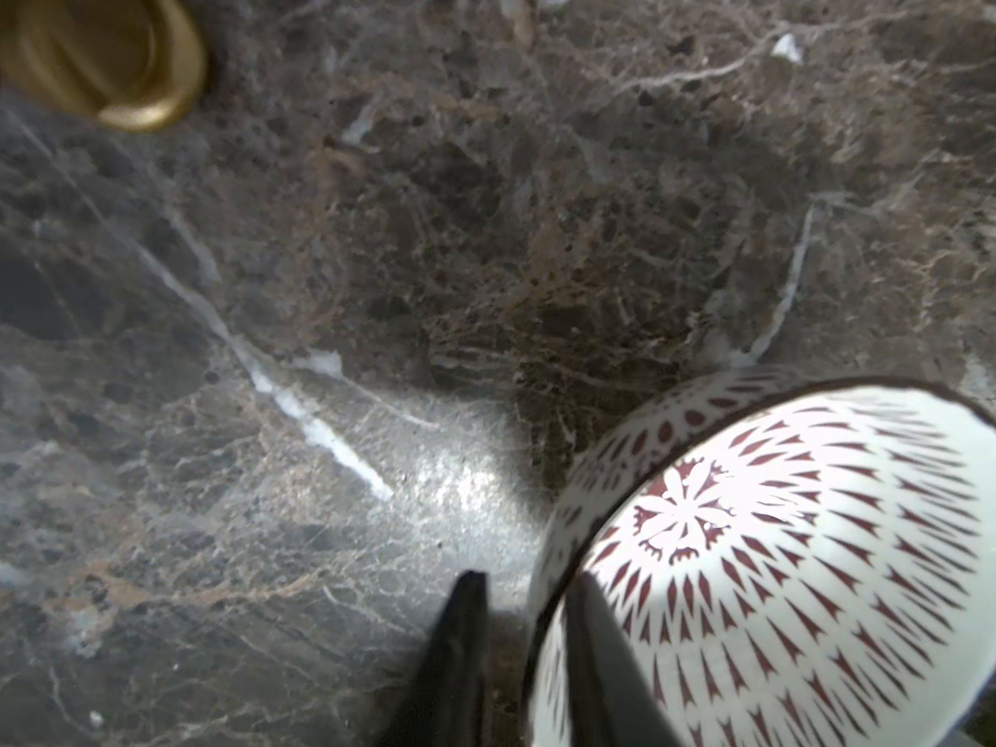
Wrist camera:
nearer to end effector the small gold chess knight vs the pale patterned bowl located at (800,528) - The pale patterned bowl
